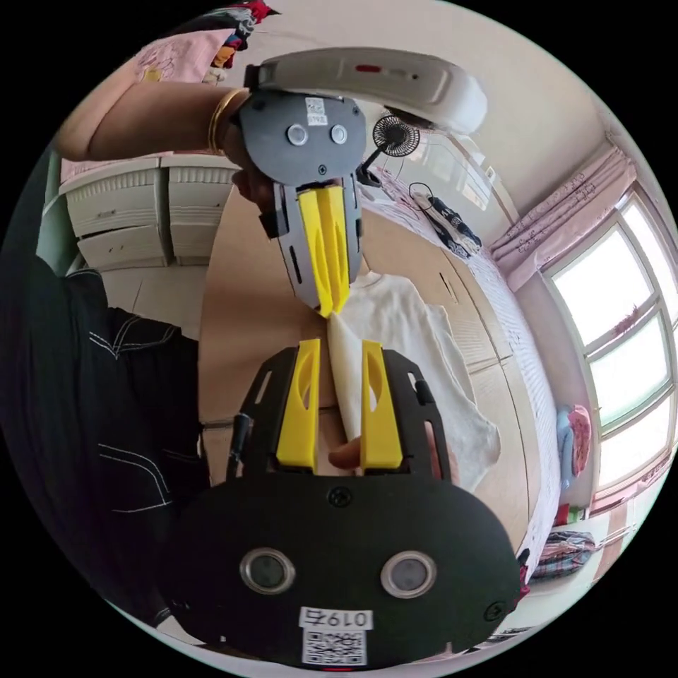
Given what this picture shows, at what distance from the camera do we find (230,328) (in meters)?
0.292

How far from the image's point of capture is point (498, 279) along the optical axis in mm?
2032

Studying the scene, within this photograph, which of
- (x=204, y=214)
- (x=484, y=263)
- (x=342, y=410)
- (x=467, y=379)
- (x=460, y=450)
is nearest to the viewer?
(x=342, y=410)

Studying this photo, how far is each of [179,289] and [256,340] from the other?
1.552 meters

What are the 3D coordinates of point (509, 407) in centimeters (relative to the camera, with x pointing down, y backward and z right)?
(29.0, -69.8, 80.2)

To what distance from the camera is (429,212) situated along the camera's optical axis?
4.284ft

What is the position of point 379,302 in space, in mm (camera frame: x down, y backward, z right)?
(-102, -446, 93)

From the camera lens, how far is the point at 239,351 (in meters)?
0.285

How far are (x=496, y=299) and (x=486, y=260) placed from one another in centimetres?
95.3

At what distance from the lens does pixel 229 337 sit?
0.937ft

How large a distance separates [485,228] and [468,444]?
326.2 cm

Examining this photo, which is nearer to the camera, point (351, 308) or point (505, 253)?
point (351, 308)

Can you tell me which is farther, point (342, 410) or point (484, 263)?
point (484, 263)

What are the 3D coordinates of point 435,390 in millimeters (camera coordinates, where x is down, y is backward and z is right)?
(102, -416, 221)

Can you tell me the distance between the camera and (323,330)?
0.370 meters

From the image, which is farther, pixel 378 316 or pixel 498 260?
pixel 498 260

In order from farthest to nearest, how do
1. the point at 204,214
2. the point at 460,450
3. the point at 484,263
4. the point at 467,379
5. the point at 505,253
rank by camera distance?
the point at 505,253 > the point at 484,263 > the point at 204,214 > the point at 467,379 > the point at 460,450

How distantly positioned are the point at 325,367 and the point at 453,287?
854 mm

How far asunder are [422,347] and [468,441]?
0.272m

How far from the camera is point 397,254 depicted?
68.6 cm

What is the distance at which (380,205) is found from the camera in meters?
0.926

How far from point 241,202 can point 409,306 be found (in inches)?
20.99

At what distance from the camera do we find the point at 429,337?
47.2 cm
